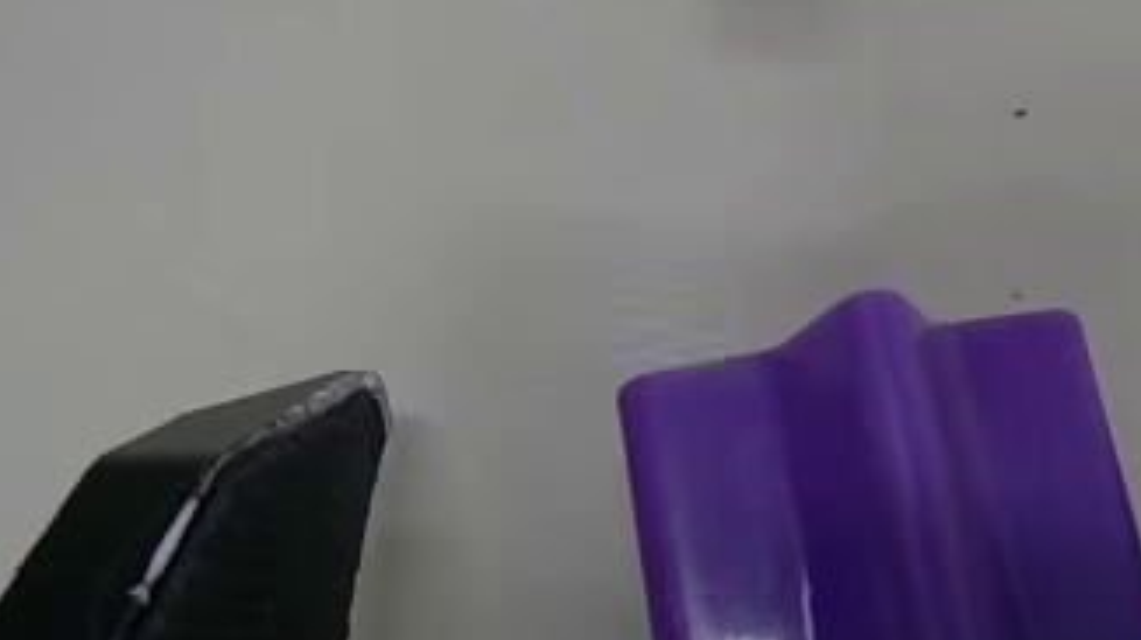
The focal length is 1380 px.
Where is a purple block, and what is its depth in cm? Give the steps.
Position in the image: (890, 557)
Edges: (644, 583), (1124, 487)
Span in the image = sqrt((1124 - 644)^2 + (583 - 487)^2) = 490 px
Actual span ≈ 3.2 cm
Distance = focal length * actual span / span in the image = 1380 * 3.2 / 490 = 9.0 cm
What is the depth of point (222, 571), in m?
0.07
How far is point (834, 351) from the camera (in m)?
0.09
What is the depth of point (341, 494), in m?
0.09
